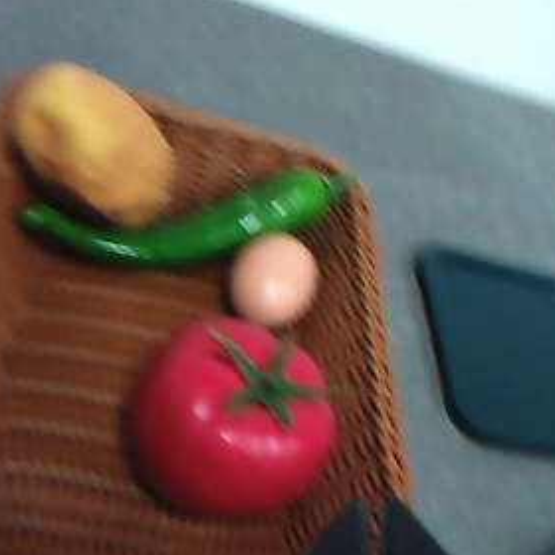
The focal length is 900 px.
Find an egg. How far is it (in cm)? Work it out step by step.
Location: (272, 280)
Edge pixels: (228, 281), (318, 281)
Span in the image = 318 - 228 = 90 px
True span ≈ 4.4 cm
Distance = focal length · true span / span in the image = 900 · 4.4 / 90 = 44.0 cm
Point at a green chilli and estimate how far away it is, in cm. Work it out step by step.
Location: (193, 226)
Edge pixels: (61, 241), (334, 203)
Span in the image = √((334 - 61)² + (241 - 203)²) = 276 px
True span ≈ 14.3 cm
Distance = focal length · true span / span in the image = 900 · 14.3 / 276 = 46.6 cm
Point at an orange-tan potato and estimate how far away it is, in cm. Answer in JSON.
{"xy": [94, 139], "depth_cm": 39.8}
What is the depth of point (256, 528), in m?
0.390
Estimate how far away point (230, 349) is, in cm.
35.3
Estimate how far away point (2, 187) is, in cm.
39.6
